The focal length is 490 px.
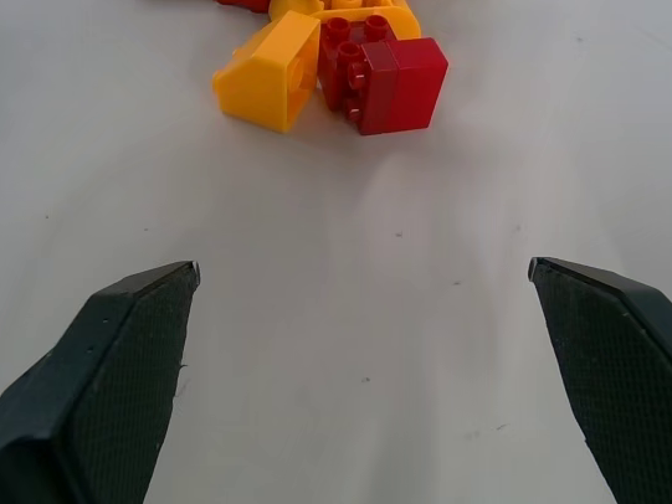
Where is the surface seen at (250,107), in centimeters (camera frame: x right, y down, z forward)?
(-3.1, -5.3, 17.9)

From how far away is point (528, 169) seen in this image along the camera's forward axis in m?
0.182

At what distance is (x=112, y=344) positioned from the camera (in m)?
0.066

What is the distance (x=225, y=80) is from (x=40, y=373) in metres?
0.136

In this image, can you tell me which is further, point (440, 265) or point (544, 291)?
point (440, 265)

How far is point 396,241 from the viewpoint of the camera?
6.31 inches

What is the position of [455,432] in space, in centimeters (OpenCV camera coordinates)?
(3.1, 4.7, 12.8)

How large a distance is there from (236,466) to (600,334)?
0.278ft

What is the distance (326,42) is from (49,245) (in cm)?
11.7

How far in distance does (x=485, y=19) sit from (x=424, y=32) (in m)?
0.035

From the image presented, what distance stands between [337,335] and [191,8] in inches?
6.57

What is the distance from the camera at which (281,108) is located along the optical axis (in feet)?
0.574

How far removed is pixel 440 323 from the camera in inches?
5.73

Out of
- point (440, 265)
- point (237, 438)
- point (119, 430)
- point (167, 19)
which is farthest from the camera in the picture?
point (167, 19)

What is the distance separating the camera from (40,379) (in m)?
0.062

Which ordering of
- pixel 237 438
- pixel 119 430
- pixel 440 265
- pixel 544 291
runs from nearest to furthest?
pixel 119 430
pixel 544 291
pixel 237 438
pixel 440 265

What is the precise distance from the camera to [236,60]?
0.561ft

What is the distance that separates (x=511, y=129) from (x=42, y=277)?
0.173m

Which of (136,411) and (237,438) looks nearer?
(136,411)

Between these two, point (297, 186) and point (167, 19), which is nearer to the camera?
point (297, 186)

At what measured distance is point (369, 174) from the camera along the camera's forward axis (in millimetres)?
175

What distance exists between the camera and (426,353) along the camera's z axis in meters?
0.140

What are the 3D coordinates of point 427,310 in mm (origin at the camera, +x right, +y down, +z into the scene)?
(28, 18, 148)
